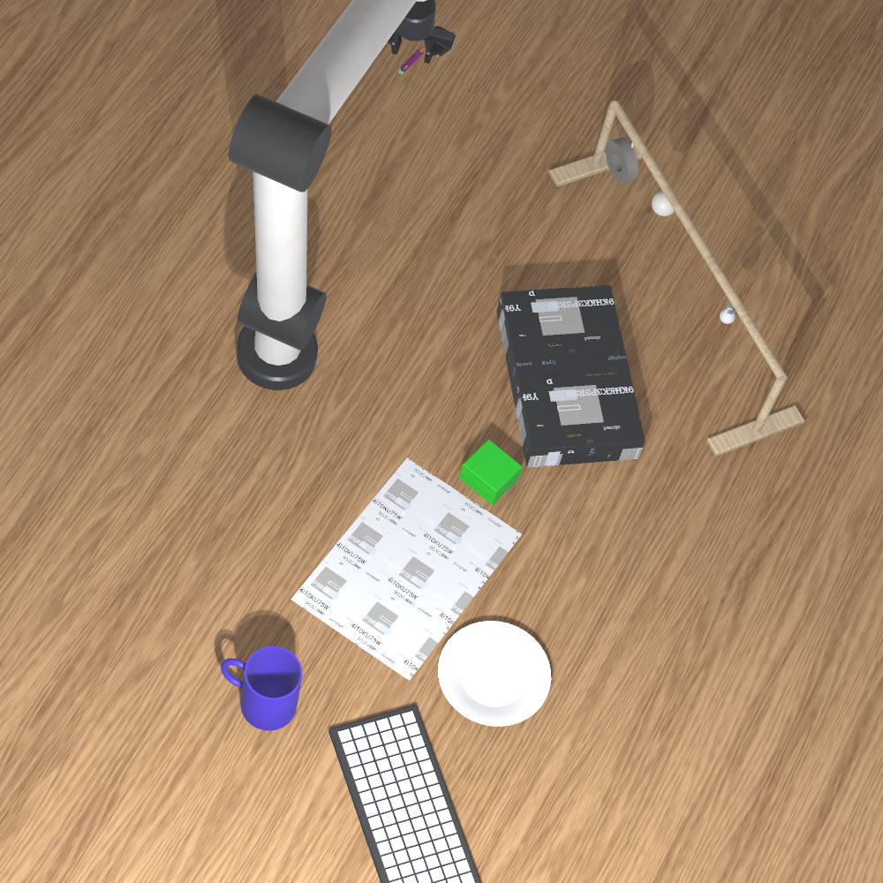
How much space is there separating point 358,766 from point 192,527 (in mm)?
440

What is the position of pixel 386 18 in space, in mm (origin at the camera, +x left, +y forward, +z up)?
(75, 3111, 573)

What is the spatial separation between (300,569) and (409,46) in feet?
3.262

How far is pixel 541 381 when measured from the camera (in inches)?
137.17

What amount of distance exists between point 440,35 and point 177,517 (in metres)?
0.821

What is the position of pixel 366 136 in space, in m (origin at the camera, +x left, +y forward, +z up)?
(0.123, 3.738, 0.497)

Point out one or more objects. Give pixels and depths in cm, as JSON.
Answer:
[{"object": "mug", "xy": [267, 686], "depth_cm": 324.4}, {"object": "plate", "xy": [494, 673], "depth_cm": 329.7}]

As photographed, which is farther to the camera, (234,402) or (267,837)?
(234,402)

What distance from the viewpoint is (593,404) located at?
3475 mm

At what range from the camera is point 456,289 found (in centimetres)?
361.5

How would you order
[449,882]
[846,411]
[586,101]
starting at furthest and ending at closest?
1. [586,101]
2. [846,411]
3. [449,882]

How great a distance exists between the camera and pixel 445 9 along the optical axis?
3888 millimetres

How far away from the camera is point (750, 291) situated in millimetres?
3681

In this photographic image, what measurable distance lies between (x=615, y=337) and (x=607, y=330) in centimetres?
1.8

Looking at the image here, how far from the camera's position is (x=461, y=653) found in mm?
3300

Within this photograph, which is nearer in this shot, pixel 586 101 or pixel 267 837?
pixel 267 837

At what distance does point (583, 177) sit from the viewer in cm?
374.7

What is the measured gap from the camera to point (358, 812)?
10.367 ft
